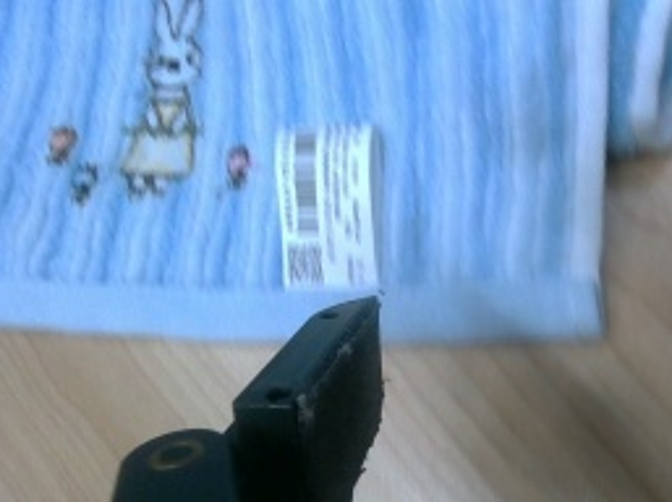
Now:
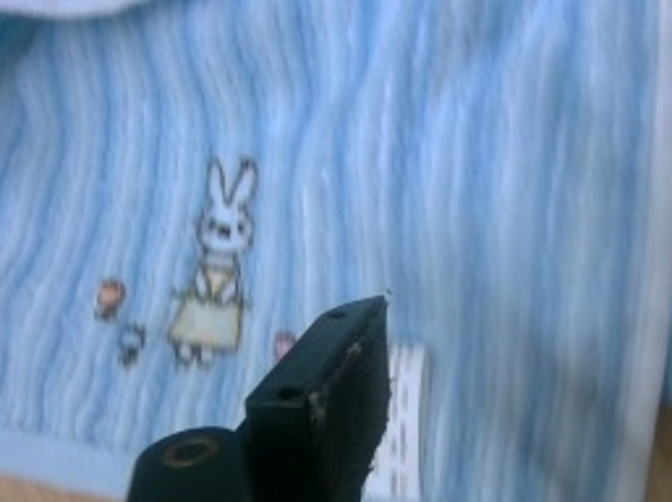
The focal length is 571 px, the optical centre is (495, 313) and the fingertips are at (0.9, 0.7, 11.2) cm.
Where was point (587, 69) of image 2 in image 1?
out of view
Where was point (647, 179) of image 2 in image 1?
out of view
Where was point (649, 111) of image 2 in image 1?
out of view
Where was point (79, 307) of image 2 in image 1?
[31, 155]
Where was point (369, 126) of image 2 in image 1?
out of view
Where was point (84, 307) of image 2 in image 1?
[36, 154]
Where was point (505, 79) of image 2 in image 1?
out of view
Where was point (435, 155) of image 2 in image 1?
out of view
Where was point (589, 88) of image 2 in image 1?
out of view
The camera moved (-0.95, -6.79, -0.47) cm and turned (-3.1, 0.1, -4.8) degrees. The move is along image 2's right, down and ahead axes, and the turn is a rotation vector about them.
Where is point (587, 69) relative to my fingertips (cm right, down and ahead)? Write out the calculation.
Same point in image 1: out of view, so can't triangulate
Depth ≈ 15.2 cm
Right of the camera = (x − centre x) × depth ÷ focal length = (587 − 495) × 15.2 ÷ 571 = 2.4 cm
Down from the camera = (y − centre y) × depth ÷ focal length = (69 − 313) × 15.2 ÷ 571 = -6.5 cm
Offset = (right, down, depth) − fingertips = (2.4, -6.5, 15.2) − (0.9, 0.7, 11.2) = (1.5, -7.2, 4.0) cm
Is that point where the fingertips would close? no
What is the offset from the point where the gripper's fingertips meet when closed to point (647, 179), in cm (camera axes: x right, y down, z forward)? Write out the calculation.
Same point in image 1: out of view, so can't triangulate
Depth ≈ 14.7 cm
Right of the camera = (x − centre x) × depth ÷ focal length = (647 − 495) × 14.7 ÷ 571 = 3.9 cm
Down from the camera = (y − centre y) × depth ÷ focal length = (179 − 313) × 14.7 ÷ 571 = -3.4 cm
Offset = (right, down, depth) − fingertips = (3.9, -3.4, 14.7) − (0.9, 0.7, 11.2) = (3.0, -4.1, 3.5) cm
Is that point where the fingertips would close? no
